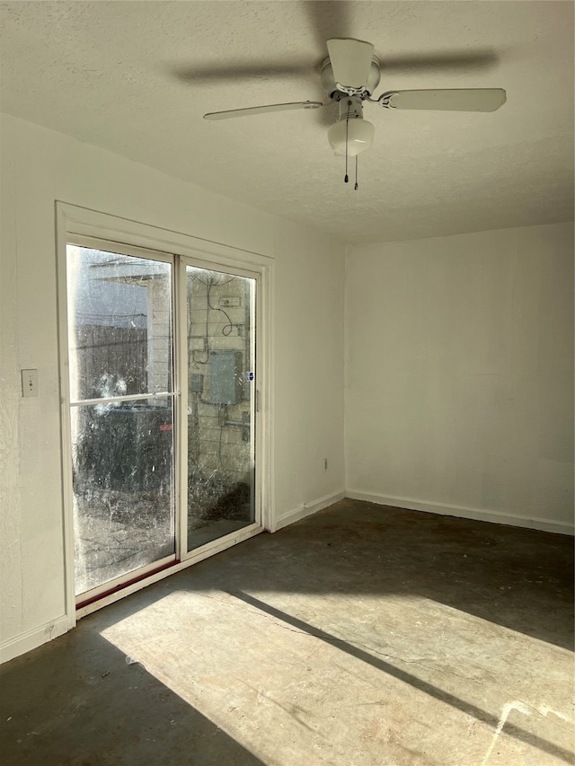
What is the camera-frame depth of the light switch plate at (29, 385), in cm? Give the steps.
Opposite edges: (29, 369), (30, 397)
Actual size parallel to the image plane: about 14.1 cm
Apparent size = sqrt((30 - 29)^2 + (397 - 369)^2) = 28 px
Focal length: about 530 px
Distance = focal length * actual size / apparent size = 530 * 14.1 / 28 = 266.9 cm
